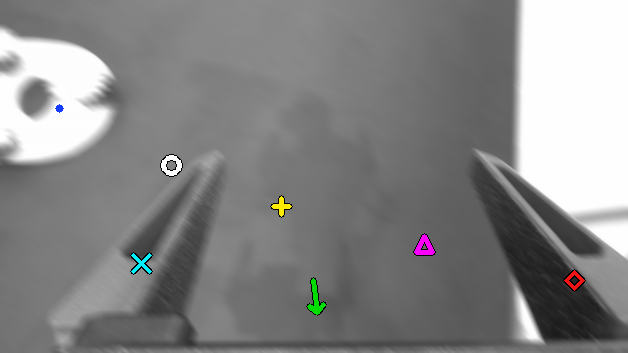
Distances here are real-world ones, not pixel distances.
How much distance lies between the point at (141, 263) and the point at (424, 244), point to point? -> Approx. 346mm
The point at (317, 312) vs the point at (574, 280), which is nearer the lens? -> The point at (574, 280)
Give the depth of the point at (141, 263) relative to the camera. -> Approx. 75mm
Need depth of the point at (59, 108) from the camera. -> Approx. 336mm
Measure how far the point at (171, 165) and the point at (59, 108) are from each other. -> Approx. 130mm
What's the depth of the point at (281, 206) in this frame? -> Approx. 356mm
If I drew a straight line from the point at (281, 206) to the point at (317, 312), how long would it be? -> Approx. 119mm
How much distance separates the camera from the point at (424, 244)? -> Approx. 373mm
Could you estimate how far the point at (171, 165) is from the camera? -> Approx. 347mm
